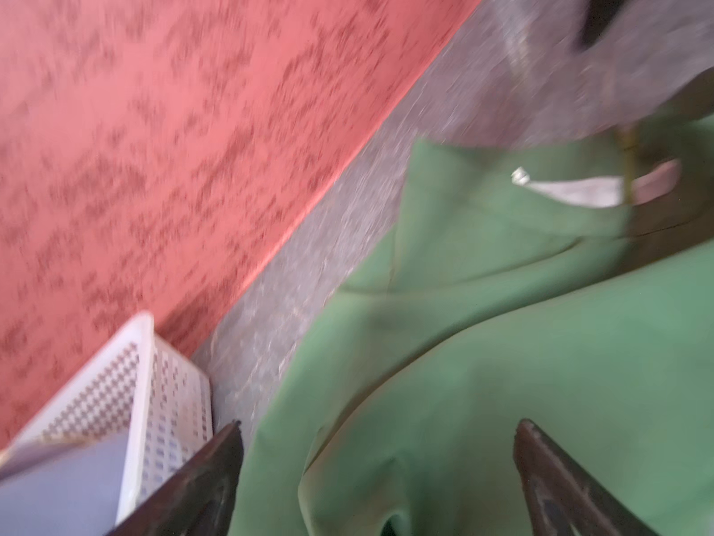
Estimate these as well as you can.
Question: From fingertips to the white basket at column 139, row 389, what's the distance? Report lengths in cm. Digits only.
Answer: 26.8

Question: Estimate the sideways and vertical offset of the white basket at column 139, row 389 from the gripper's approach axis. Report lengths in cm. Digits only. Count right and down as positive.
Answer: -20.6, 11.8

